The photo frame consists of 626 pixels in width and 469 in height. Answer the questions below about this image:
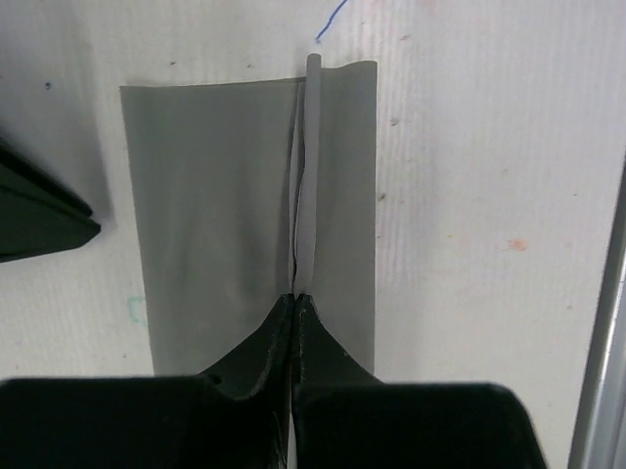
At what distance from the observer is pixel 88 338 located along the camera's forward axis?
0.570ft

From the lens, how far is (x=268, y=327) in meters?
0.106

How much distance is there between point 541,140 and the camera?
168 millimetres

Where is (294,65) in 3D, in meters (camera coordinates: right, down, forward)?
(-0.010, -0.069, 0.152)

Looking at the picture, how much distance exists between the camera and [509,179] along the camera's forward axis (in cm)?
17.2

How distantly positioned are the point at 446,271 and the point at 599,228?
7.7 centimetres

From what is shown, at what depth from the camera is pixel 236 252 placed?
0.169 meters

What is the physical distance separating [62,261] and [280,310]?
108 mm

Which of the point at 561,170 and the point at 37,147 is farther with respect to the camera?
the point at 561,170

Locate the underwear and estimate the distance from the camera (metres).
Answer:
(215, 195), 0.162 metres

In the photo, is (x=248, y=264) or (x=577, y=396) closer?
(x=248, y=264)

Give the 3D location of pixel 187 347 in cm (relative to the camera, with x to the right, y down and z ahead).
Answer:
(-6.2, 5.1, 17.8)

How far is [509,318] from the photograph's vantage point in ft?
0.625

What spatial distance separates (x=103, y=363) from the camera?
0.177m

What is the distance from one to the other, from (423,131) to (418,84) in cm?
1.9

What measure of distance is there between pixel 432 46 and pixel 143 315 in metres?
0.171

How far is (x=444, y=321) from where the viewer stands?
188mm

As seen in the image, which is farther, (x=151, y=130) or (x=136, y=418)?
(x=151, y=130)
